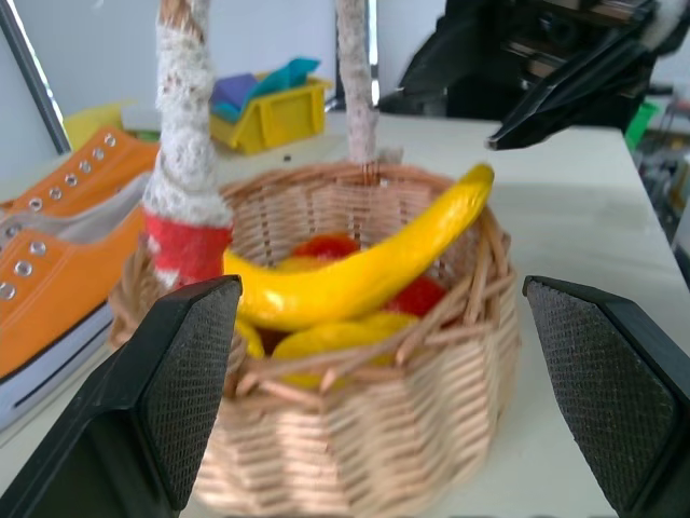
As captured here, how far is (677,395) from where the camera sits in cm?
5.8

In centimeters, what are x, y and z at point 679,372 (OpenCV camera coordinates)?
(4.8, 1.6, 6.1)

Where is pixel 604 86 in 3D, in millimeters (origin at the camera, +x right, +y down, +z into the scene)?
(95, -63, 154)

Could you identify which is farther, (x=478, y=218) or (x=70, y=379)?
(x=70, y=379)

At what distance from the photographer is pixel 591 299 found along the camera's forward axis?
3.05 inches

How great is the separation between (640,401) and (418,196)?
0.220m

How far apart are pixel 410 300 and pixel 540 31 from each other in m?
0.146

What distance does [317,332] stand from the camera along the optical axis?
204 mm

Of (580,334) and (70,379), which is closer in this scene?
(580,334)

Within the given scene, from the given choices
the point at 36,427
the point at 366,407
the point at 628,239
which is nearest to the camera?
the point at 366,407

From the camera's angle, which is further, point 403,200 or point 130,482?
point 403,200

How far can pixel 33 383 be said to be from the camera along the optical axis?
26.5 cm

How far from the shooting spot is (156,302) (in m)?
0.078

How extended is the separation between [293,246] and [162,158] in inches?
8.43

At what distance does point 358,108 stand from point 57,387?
266 millimetres

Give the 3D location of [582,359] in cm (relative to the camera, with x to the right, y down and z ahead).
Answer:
(4.5, 1.9, 7.9)

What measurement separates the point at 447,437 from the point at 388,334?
0.175ft

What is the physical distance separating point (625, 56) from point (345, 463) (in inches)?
7.20

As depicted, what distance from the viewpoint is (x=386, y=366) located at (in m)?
0.144

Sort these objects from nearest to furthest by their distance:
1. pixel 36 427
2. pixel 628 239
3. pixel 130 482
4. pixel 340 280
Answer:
1. pixel 130 482
2. pixel 340 280
3. pixel 36 427
4. pixel 628 239

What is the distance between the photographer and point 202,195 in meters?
0.115

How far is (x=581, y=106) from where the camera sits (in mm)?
155

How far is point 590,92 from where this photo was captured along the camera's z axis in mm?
152
